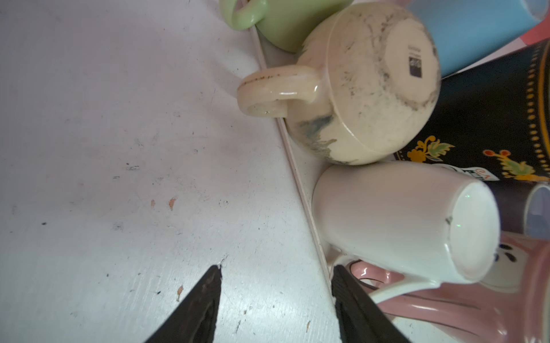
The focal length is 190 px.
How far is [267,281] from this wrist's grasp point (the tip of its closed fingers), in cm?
8.8

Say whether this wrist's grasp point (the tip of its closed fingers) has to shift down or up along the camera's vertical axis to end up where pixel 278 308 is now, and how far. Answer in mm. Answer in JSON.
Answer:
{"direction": "down", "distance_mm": 67}

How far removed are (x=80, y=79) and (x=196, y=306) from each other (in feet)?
0.511

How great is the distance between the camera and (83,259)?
0.126 meters

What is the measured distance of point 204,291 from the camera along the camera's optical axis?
0.075m

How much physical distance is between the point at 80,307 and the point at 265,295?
12.8cm

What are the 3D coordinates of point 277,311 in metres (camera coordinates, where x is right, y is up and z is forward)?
(0.001, -0.120, 0.173)

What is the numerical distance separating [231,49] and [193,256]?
161 mm

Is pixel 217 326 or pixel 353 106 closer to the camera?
pixel 353 106

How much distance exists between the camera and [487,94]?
0.478 feet

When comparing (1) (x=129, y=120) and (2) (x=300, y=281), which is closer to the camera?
(1) (x=129, y=120)

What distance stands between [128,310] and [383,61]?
220 mm

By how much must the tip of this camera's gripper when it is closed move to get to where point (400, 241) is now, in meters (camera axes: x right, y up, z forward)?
(0.076, 0.009, 0.023)

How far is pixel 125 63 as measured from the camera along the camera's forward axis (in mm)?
136

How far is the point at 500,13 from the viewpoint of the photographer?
0.418 ft

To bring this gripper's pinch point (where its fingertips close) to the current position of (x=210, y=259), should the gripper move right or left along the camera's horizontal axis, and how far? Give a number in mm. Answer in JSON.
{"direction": "left", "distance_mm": 52}

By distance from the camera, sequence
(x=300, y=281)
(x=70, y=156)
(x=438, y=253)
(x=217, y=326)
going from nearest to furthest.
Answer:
1. (x=438, y=253)
2. (x=70, y=156)
3. (x=217, y=326)
4. (x=300, y=281)

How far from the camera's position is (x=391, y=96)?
105mm

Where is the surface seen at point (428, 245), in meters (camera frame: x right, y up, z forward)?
(0.084, -0.040, 0.106)

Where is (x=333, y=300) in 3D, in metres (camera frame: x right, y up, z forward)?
(0.055, -0.120, 0.187)

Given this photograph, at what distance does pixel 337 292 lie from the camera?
0.286 feet

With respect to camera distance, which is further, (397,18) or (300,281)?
(300,281)

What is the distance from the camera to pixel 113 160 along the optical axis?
0.437 feet

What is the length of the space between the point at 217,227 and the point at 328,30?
0.496 ft

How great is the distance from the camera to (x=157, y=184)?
14.2cm

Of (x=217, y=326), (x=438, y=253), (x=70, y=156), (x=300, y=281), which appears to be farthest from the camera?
(x=300, y=281)

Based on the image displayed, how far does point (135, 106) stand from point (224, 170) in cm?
7.5
